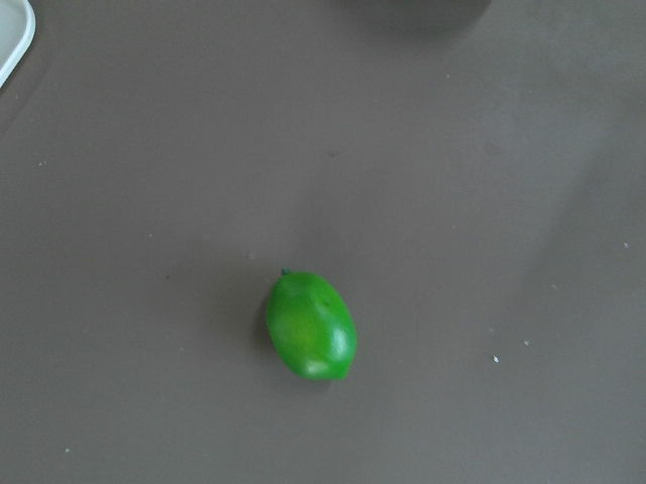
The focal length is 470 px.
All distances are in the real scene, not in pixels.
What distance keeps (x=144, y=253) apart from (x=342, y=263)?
141 mm

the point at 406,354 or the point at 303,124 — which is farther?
the point at 303,124

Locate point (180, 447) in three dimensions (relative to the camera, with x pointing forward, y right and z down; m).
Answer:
(0.316, -0.098, 0.140)

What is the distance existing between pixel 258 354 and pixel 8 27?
0.314 m

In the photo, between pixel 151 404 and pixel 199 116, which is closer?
pixel 151 404

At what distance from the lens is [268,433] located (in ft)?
1.032

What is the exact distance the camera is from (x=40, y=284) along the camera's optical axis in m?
0.334

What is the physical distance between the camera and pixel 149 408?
32.0 centimetres

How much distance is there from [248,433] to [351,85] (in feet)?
0.834

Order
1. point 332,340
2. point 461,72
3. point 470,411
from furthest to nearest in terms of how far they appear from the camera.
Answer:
point 461,72
point 470,411
point 332,340

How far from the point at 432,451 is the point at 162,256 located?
22.7 centimetres

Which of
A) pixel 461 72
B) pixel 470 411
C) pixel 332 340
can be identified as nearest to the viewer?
pixel 332 340

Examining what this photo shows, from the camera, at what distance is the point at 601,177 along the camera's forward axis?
32.2cm

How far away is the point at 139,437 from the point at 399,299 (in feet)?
0.658

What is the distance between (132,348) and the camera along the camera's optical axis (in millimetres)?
325

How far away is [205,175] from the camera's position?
0.336 m

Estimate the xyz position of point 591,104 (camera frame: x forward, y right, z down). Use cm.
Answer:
(32.7, 18.8, -9.6)

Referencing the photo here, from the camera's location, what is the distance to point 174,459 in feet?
1.036

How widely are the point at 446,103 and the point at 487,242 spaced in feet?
0.338

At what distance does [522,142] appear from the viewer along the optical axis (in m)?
0.327

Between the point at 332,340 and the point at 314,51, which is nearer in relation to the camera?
the point at 332,340

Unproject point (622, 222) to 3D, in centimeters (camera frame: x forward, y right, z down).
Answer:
(31.8, 20.3, -1.2)

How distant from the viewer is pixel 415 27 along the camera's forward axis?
0.341m
